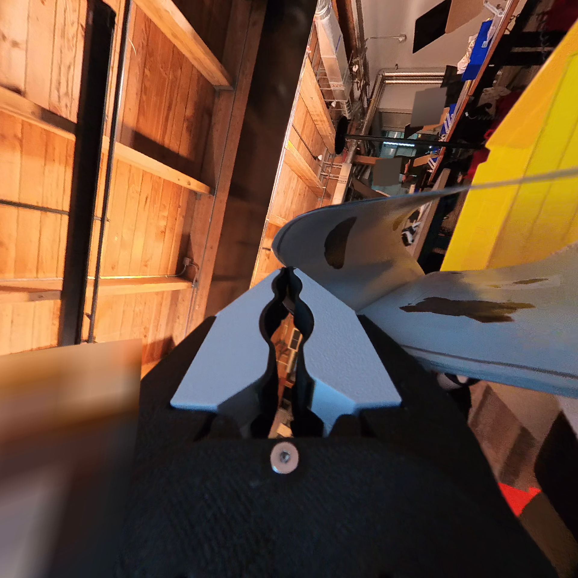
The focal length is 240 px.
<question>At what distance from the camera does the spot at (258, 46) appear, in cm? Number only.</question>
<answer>279</answer>
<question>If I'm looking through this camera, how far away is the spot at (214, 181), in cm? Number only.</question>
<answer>314</answer>
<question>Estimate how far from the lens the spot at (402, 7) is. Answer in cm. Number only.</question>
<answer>452</answer>
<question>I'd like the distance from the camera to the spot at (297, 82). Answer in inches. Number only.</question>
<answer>106</answer>
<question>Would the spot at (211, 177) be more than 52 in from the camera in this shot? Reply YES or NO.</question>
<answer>YES</answer>
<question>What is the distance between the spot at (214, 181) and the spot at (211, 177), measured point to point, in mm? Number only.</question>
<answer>71</answer>
